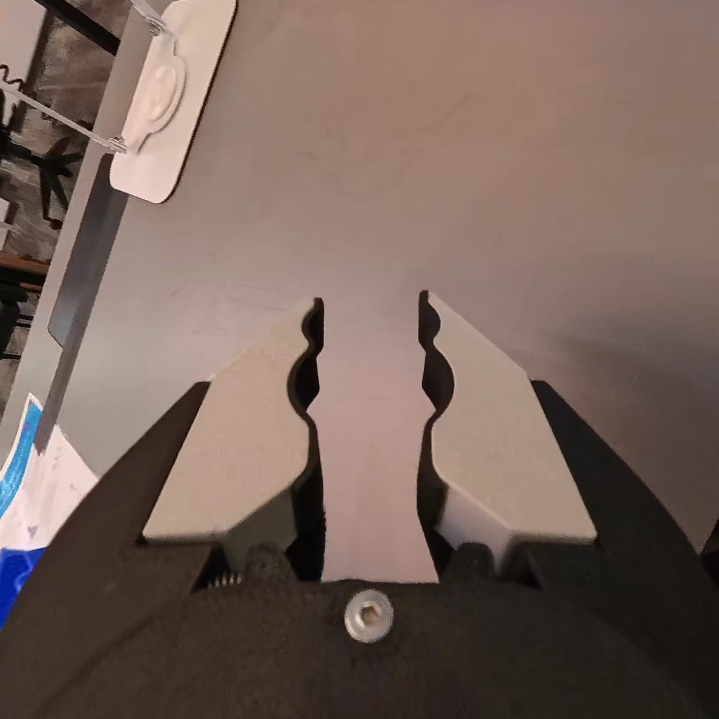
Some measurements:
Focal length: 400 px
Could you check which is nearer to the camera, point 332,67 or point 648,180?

point 648,180

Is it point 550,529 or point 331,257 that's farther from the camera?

point 331,257

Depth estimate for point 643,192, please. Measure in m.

around 0.168 meters

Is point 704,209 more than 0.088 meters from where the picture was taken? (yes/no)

yes

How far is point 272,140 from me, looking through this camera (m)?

around 0.324 meters

